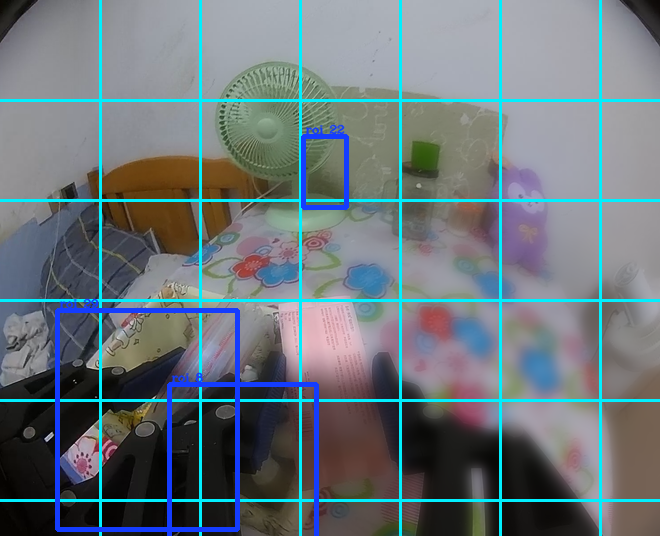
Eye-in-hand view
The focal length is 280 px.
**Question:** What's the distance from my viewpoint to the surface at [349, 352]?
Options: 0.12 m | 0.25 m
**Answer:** 0.12 m

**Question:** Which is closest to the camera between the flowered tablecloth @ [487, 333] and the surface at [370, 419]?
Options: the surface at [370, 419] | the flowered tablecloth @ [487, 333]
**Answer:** the surface at [370, 419]

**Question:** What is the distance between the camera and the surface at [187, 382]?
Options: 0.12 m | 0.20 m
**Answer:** 0.12 m

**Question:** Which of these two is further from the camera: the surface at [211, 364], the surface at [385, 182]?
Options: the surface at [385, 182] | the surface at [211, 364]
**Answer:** the surface at [385, 182]

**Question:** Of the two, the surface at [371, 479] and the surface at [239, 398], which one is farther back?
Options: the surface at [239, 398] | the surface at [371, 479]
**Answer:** the surface at [371, 479]

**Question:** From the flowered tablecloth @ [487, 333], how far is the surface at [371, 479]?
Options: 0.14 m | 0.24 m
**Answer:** 0.24 m

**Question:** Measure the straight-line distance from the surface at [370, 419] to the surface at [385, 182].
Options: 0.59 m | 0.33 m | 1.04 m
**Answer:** 0.59 m

